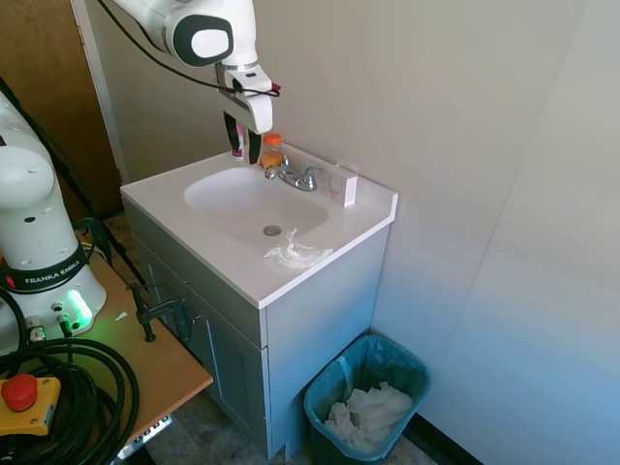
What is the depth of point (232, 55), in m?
0.724
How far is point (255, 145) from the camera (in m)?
0.845
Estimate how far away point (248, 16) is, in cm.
69.9
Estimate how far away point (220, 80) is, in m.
0.769
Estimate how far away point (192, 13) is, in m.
0.640
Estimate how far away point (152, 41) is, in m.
0.728
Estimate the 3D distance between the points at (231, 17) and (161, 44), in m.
0.138
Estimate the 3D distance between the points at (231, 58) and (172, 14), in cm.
12.1
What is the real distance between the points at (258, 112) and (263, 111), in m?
0.011
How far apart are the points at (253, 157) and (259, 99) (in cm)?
15.1
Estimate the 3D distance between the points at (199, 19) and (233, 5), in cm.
7.6
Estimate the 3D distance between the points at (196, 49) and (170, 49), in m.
0.059
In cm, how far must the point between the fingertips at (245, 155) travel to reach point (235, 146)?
4.1
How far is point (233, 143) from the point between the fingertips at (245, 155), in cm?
4.4
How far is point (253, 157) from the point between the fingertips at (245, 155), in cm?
5.4
